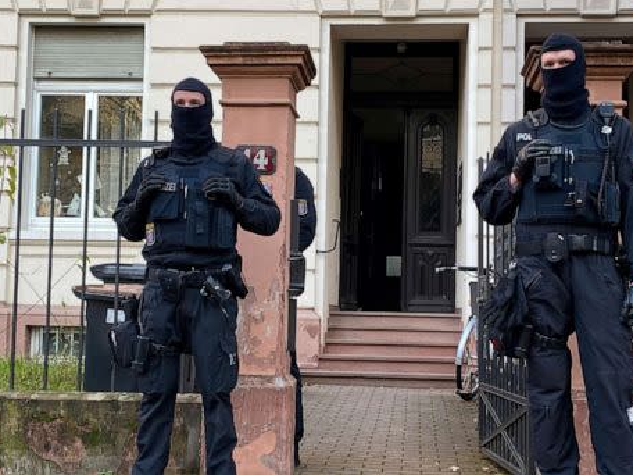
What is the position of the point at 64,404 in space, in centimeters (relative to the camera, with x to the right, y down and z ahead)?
(-156, 104, 490)

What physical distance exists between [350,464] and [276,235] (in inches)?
67.2

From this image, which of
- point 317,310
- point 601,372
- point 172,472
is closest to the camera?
point 601,372

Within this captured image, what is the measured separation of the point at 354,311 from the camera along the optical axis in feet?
33.7

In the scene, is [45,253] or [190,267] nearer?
[190,267]

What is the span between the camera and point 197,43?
9.87 m

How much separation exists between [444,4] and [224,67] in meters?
5.40

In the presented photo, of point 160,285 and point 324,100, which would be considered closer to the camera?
point 160,285

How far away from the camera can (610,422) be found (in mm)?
3535

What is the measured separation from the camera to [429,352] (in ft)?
30.7

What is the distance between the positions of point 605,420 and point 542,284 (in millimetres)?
682

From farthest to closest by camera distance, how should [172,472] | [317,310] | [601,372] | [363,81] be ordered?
[363,81]
[317,310]
[172,472]
[601,372]

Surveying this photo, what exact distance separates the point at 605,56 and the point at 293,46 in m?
1.99

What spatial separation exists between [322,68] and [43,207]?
13.2 feet

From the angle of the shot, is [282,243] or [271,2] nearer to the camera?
[282,243]

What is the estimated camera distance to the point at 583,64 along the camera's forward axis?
376 cm

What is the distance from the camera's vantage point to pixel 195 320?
4.02m

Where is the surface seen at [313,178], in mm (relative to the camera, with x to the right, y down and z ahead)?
(-42, -726, 9616)

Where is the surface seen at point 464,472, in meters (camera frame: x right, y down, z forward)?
(0.98, 1.57, 5.17)

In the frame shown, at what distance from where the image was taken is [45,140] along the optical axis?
16.6ft

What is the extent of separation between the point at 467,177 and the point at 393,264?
313 centimetres

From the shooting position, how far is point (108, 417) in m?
4.87

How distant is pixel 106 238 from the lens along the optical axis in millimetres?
9855
